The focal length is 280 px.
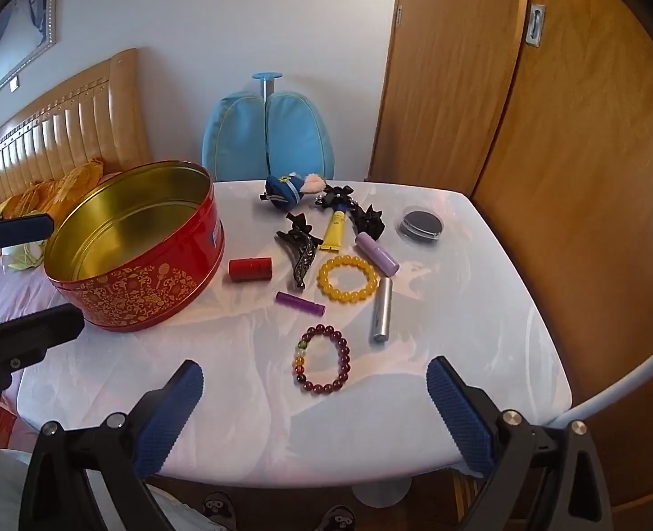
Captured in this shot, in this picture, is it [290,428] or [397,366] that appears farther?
[397,366]

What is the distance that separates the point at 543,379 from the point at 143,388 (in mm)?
504

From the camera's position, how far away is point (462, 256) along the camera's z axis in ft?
1.354

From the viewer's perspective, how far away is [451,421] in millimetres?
84

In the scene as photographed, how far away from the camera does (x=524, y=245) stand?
1.385 feet

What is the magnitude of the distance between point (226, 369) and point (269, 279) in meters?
0.134

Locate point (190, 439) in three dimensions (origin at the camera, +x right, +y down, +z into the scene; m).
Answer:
(-0.134, 0.171, 0.210)

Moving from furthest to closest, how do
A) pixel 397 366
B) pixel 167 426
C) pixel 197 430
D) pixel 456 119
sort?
pixel 456 119, pixel 397 366, pixel 197 430, pixel 167 426

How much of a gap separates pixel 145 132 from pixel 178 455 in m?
1.378

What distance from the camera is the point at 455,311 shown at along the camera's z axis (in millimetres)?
337

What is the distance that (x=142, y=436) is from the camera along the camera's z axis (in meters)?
0.057

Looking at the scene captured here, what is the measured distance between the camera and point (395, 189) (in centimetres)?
53.4

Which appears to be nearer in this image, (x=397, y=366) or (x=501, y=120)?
(x=397, y=366)

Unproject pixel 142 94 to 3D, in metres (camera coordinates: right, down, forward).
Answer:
(-0.826, -0.805, 0.871)

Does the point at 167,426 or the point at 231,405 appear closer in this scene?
the point at 167,426

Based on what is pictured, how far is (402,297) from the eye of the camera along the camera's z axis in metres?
0.350

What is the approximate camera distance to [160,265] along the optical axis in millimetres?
259

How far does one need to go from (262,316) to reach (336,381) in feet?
0.383

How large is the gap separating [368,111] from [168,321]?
1.163 metres

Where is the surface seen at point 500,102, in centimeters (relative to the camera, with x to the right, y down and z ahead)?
(35.3, -33.6, 40.5)

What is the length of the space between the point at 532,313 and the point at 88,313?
631 mm

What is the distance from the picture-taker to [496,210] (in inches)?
19.85

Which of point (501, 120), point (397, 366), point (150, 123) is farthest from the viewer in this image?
point (150, 123)
